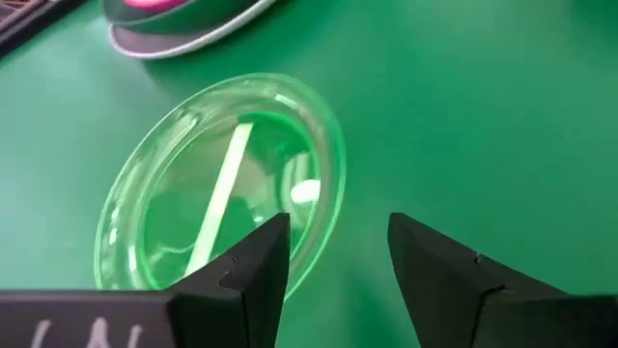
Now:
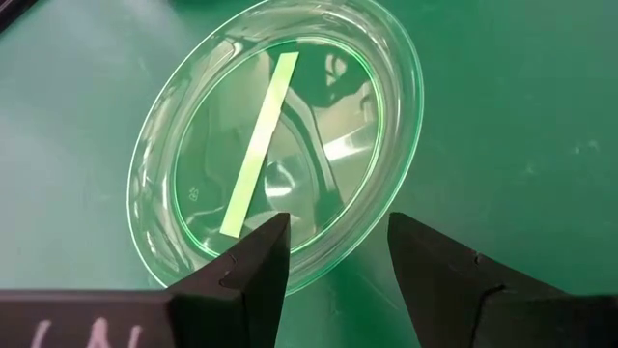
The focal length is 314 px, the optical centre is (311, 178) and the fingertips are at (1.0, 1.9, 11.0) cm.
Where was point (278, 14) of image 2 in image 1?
[230, 93]
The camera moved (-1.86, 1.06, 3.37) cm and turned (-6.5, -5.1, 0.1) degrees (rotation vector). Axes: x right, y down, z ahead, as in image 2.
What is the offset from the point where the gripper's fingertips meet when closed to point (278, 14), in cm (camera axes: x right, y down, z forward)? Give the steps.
Same point in image 1: (230, 93)
Lens distortion: small
Without the rotation = (230, 93) rotated by (6.5, 5.1, -0.1) degrees = (257, 56)
Parallax in y = 56 - 14 = 42 px
Pixels from centre = 56 - 178 = -122 px
Depth = (focal length * move down - pixels from centre * move ahead) / parallax = (314 * 1.06 - (-122) * 3.37) / 42 = (332.84 - (-411.14)) / 42 = 743.98 / 42 = 17.7 cm
Right of the camera = (x - centre x) * depth / focal length = (278 - 311) * 17.7 / 314 = -1.9 cm
Down from the camera = (y - centre y) * depth / focal length = (14 - 178) * 17.7 / 314 = -9.2 cm
Offset = (right, down, depth) - fingertips = (-1.9, -9.2, 17.7) - (1.0, 1.9, 11.0) = (-2.9, -11.1, 6.7) cm
If I closed now, would that point be between the fingertips? no
